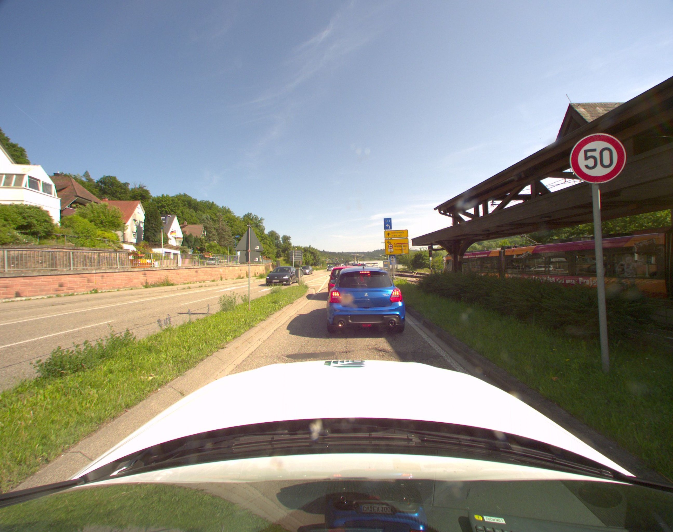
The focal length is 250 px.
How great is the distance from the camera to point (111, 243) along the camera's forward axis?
24679mm

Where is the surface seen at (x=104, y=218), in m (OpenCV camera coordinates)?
(-24.61, -4.67, 26.14)

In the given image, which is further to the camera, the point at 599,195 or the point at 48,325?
the point at 48,325

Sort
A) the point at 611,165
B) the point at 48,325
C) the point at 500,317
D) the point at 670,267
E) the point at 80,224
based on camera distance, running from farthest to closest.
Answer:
the point at 80,224
the point at 670,267
the point at 48,325
the point at 500,317
the point at 611,165

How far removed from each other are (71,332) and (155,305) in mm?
4450

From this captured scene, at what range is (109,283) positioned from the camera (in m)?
15.0

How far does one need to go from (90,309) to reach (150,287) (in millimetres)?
8369

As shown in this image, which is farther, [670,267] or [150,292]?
[150,292]

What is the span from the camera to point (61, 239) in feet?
63.3

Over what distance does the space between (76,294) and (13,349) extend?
37.6 feet

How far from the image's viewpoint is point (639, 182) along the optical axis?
3.77 metres

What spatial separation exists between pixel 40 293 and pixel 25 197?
59.5 feet

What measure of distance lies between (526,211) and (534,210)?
0.25 metres

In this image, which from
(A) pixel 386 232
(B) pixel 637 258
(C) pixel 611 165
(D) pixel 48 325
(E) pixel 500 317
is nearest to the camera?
(C) pixel 611 165

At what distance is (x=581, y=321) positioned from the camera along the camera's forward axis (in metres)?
4.13

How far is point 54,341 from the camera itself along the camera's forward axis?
5365mm

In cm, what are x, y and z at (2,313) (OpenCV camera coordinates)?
(-1197, 170, 891)

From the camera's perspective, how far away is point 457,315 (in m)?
5.94

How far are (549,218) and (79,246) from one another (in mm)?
30412

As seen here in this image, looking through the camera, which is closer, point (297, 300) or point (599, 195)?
point (599, 195)

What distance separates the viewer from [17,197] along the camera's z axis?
21890 millimetres

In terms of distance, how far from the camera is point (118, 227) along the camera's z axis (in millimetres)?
27769

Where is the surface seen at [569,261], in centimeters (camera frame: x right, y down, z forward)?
(1413, -19, 1562)
